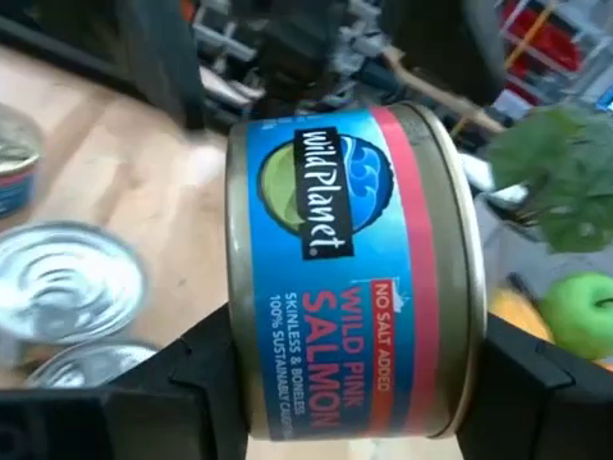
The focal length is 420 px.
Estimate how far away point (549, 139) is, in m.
0.416
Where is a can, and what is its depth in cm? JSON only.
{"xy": [357, 301], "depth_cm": 7.1}
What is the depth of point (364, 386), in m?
0.075
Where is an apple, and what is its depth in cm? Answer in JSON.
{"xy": [588, 305], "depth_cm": 37.0}
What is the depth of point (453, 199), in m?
0.075
